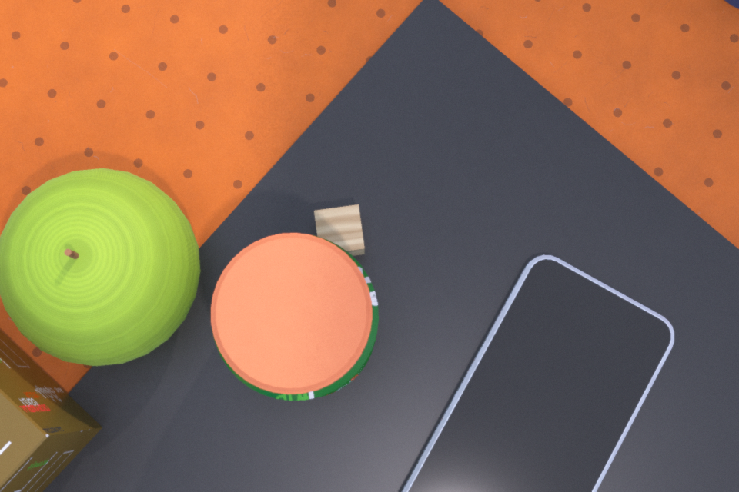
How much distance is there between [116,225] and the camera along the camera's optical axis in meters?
0.39

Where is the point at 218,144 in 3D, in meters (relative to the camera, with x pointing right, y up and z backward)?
(-0.068, 0.045, -0.471)

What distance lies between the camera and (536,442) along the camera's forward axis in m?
0.44

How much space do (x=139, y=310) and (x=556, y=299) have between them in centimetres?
17.5

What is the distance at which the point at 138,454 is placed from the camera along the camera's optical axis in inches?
17.72

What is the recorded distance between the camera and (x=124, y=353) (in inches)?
16.04

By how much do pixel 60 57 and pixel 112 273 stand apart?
0.14m

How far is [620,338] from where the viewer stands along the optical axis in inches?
17.69

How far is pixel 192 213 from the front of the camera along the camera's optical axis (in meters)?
0.47

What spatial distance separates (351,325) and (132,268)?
0.296ft

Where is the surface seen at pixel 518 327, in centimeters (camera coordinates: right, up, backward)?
(6.3, -3.5, -45.0)

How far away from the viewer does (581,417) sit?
44.5 cm

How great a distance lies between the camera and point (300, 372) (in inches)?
14.03

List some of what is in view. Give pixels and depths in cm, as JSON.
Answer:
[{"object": "cube", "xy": [342, 227], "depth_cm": 44.4}]

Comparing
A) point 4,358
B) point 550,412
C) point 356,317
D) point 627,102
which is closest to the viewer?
point 356,317

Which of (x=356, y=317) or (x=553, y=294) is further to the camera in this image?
(x=553, y=294)

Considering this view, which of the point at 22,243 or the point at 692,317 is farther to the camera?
the point at 692,317

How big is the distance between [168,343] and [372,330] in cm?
11.9
